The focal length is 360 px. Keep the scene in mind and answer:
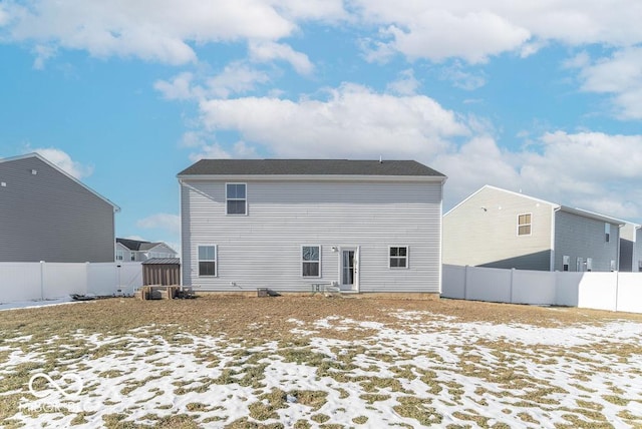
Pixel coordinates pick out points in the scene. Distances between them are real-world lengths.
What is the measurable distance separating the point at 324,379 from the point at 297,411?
1090 millimetres

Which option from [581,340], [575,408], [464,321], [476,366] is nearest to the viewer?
[575,408]

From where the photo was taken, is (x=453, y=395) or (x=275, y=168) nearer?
(x=453, y=395)

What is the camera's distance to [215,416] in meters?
4.51

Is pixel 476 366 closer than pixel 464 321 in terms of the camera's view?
Yes

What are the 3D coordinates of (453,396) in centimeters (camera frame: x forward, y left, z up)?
(520, -192, -263)

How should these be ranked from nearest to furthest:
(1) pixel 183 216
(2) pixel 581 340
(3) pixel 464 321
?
(2) pixel 581 340
(3) pixel 464 321
(1) pixel 183 216

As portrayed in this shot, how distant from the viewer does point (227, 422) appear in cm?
436

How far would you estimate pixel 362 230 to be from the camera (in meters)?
16.8

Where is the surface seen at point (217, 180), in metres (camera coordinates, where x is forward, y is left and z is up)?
(16.70, 4.81, 1.56)

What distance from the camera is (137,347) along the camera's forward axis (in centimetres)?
741

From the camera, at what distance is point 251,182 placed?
16.8 metres

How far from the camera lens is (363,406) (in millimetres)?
4812

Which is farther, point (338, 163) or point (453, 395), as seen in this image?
point (338, 163)

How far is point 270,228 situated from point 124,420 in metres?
12.4

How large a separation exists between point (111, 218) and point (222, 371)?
22510 mm

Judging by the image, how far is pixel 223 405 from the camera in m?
4.79

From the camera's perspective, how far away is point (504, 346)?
8.16 m

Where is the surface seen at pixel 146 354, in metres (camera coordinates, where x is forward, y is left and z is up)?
(6.93, 3.34, -2.69)

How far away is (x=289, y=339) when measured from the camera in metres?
8.19

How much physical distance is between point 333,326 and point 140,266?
12.4 meters

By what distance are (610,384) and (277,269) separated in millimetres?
12612

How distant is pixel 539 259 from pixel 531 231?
1.68 m
